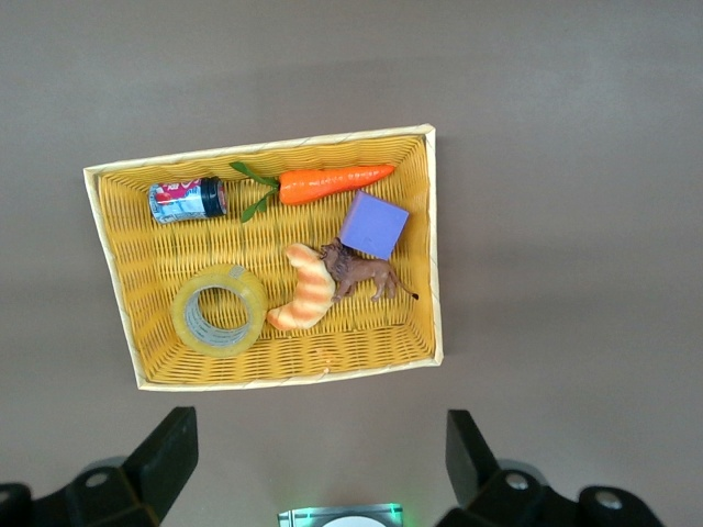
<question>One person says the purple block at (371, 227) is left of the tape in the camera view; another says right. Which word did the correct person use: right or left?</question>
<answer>right</answer>
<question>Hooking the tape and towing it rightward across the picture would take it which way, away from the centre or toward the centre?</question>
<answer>toward the centre</answer>
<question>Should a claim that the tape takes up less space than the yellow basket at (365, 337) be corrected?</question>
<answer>no</answer>
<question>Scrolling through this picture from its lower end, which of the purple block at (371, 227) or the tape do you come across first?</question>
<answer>the tape</answer>
